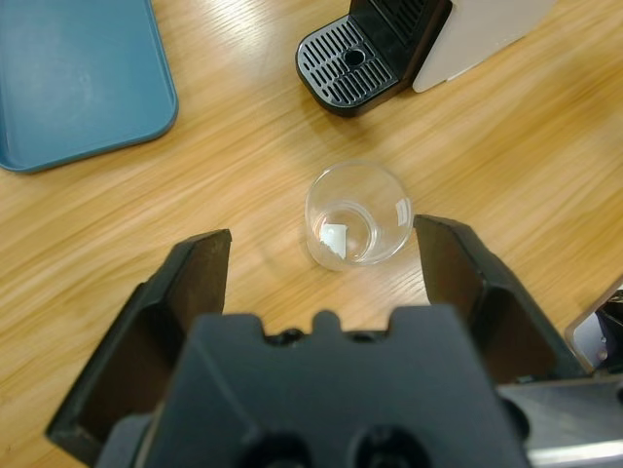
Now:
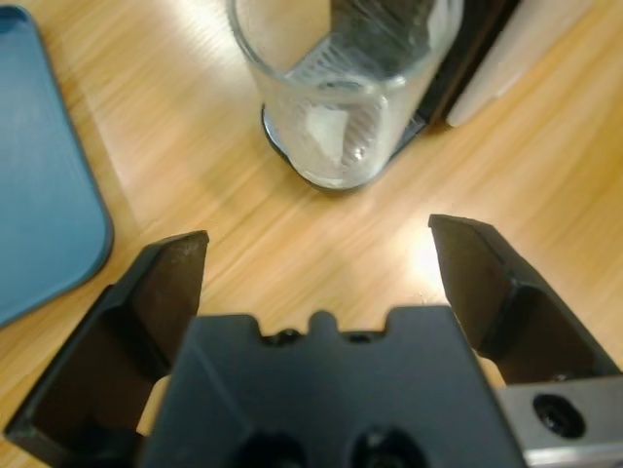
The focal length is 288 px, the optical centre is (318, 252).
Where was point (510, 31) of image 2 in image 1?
[446, 27]
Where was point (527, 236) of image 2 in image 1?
[449, 170]
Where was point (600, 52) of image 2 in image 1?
[522, 67]
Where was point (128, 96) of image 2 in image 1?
[200, 25]
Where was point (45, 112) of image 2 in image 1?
[136, 22]
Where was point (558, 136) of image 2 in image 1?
[481, 114]
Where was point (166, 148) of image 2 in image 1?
[223, 66]
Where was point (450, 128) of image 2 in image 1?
[414, 93]
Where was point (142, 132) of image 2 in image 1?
[207, 51]
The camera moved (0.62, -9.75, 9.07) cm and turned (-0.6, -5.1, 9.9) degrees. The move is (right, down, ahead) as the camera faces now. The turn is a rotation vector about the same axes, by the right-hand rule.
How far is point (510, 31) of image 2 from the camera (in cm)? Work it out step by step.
Same point in image 1: (446, 27)
Lens distortion: small
With the camera's turn undone = (446, 27) rotated by (0.6, 5.1, -9.9) degrees = (435, -9)
Shift in x = 435 - 510 = -75 px
Pixels from centre = 435 - 318 = 117 px
Depth = (focal length · move right - pixels from centre · move ahead) / shift = (288 · 0.62 - 117 · 9.07) / (-75) = (178.56 - 1061.19) / (-75) = -882.63 / (-75) = 11.8 cm
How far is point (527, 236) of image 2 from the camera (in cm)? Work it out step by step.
Same point in image 1: (449, 170)
Lens distortion: small
With the camera's turn undone = (449, 170) rotated by (0.6, 5.1, -9.9) degrees = (464, 138)
Shift in y = 138 - 236 = -98 px
Pixels from centre = 138 - 252 = -114 px
Depth = (focal length · move down - pixels from centre · move ahead) / shift = (288 · (-9.75) - (-114) · 9.07) / (-98) = (-2808 - (-1033.98)) / (-98) = -1774.02 / (-98) = 18.1 cm
